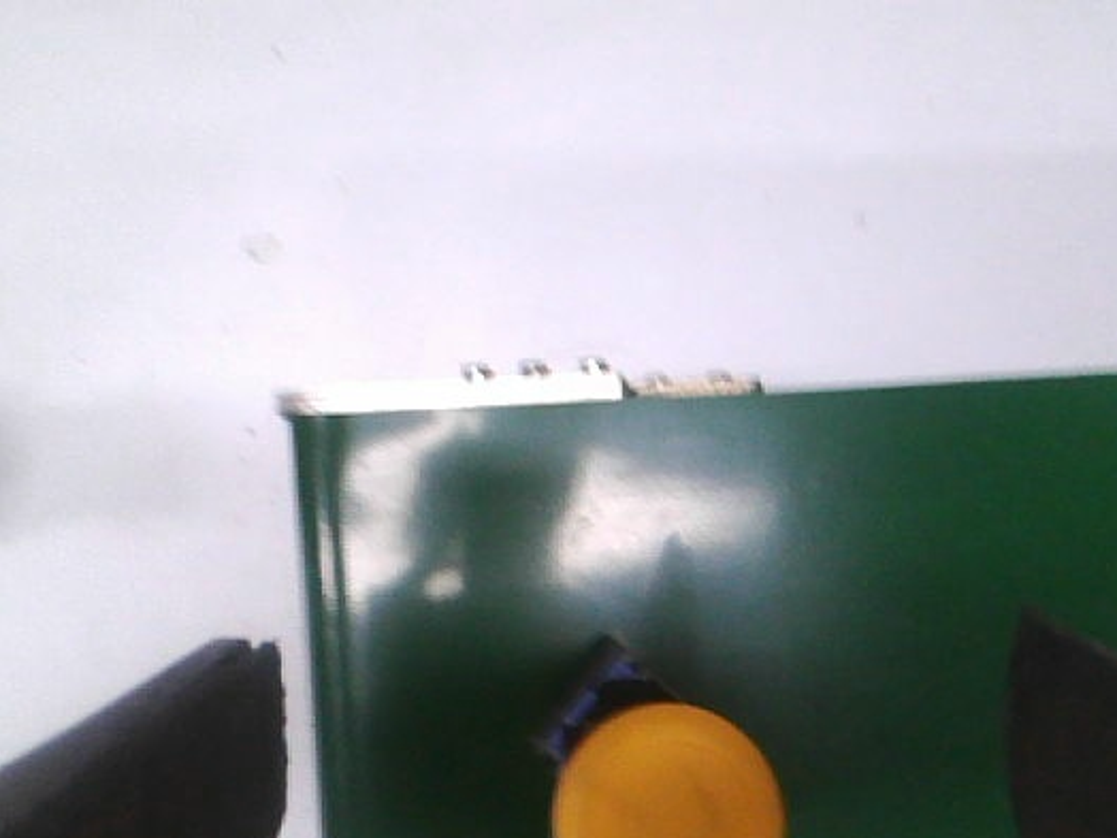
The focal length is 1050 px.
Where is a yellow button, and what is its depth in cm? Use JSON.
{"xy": [668, 809], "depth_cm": 16.4}
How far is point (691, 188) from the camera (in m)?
0.318
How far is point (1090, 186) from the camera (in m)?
0.336
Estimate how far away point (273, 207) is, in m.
0.304
